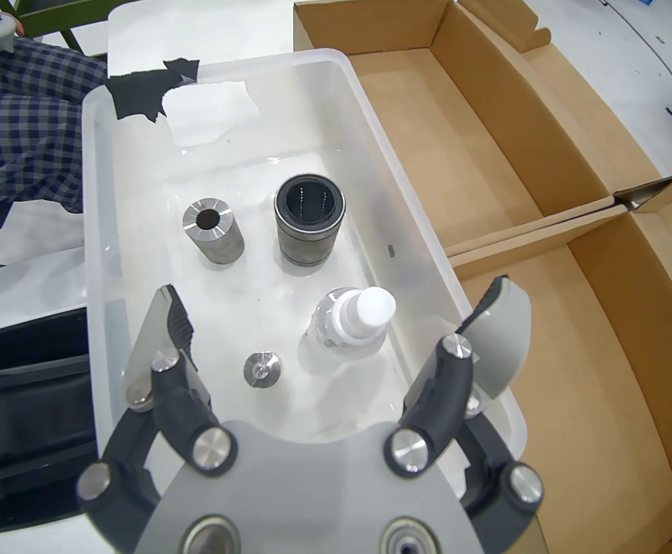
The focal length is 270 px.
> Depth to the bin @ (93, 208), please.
around 139 mm
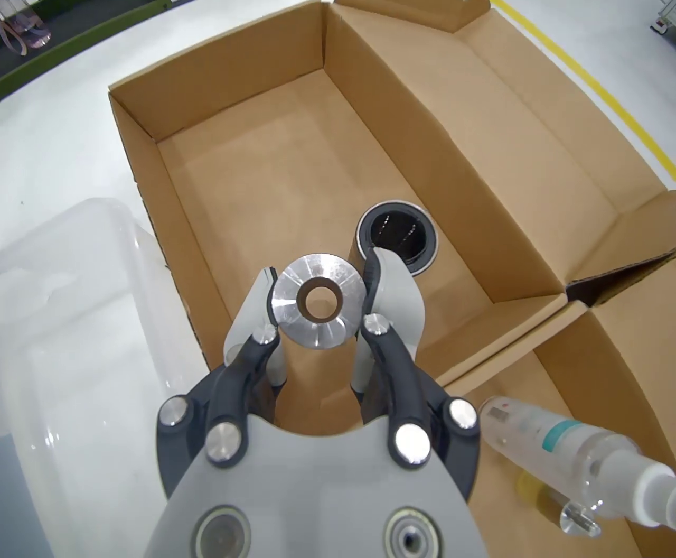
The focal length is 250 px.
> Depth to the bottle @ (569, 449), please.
around 110 mm
